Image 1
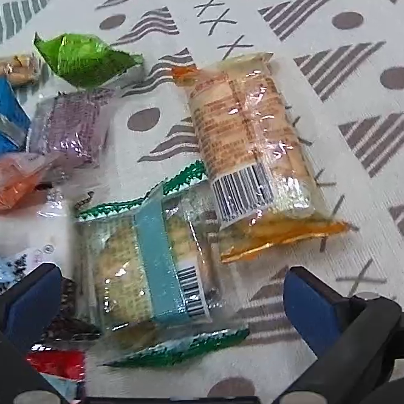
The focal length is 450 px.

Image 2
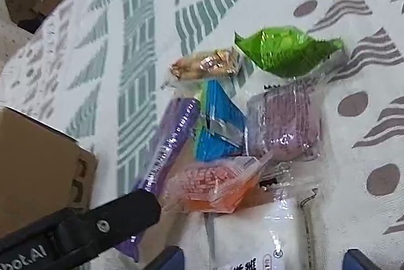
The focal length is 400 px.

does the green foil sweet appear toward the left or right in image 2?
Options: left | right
right
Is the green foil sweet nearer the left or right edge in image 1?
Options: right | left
left
